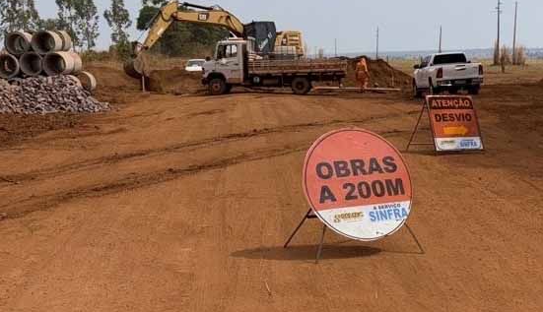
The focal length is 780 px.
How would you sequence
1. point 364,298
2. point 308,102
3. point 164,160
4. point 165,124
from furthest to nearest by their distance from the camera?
point 308,102, point 165,124, point 164,160, point 364,298

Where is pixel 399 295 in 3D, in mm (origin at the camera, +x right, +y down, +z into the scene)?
(1098, 1198, 6584)

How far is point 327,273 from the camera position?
288 inches

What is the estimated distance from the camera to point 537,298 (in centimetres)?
645

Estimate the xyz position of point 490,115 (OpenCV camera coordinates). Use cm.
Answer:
(626, -116, 2220)

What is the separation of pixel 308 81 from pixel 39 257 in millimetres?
28277

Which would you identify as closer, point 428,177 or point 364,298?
point 364,298

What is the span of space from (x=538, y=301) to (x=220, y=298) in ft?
8.77

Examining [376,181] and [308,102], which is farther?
[308,102]

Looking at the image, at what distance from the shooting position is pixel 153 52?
247 feet

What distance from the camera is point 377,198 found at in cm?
794

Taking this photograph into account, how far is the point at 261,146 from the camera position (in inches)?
657

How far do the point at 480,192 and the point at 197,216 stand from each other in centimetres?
406

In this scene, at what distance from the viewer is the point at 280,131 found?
1945 centimetres

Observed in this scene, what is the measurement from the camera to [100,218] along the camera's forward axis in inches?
394

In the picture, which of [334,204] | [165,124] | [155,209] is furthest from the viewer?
[165,124]

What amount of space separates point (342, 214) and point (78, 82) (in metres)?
23.3

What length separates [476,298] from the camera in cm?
647

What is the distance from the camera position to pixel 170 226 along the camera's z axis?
30.9ft

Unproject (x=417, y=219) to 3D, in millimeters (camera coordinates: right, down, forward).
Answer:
(1773, 778, 9380)

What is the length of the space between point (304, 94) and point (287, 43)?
28.9 feet

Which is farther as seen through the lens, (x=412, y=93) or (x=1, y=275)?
(x=412, y=93)

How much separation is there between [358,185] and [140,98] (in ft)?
95.5
